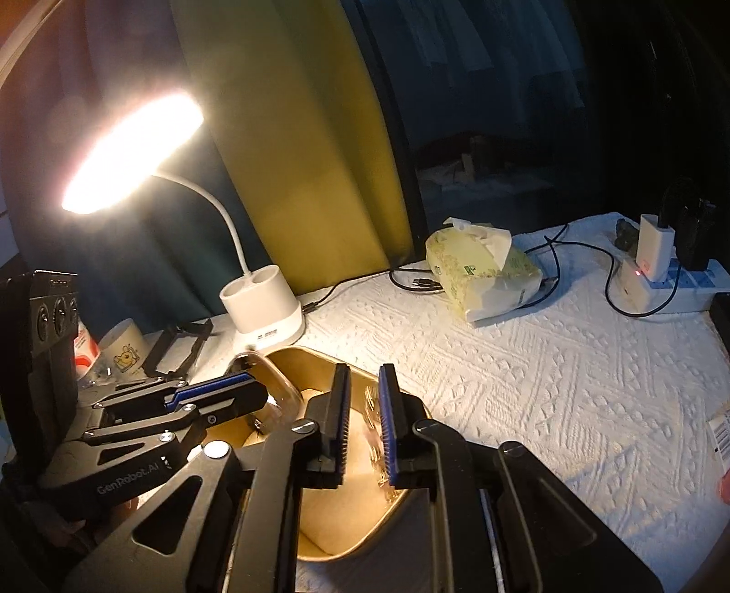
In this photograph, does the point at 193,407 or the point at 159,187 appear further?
the point at 159,187

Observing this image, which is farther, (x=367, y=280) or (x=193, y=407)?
(x=367, y=280)

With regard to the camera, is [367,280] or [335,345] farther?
[367,280]

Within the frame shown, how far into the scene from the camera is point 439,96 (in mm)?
287

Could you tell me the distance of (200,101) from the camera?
236mm

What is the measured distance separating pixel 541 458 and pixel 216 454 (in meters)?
0.181

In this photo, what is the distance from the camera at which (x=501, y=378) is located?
19.9 centimetres

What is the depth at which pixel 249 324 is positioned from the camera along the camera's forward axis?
1.140 ft

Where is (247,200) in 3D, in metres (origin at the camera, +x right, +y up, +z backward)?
(-0.156, 0.137, -0.338)

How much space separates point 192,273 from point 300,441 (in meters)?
0.435

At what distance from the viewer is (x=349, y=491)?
158 millimetres

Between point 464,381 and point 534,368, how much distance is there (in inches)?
2.41

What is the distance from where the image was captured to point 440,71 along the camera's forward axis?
0.269 metres

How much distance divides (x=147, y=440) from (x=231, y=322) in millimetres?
360

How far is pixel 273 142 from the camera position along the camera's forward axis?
0.915ft

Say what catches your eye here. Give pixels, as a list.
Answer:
- mug (122,351)

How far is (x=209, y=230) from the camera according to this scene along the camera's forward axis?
1.198ft

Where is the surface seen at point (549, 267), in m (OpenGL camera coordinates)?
(0.224, 0.041, -0.285)
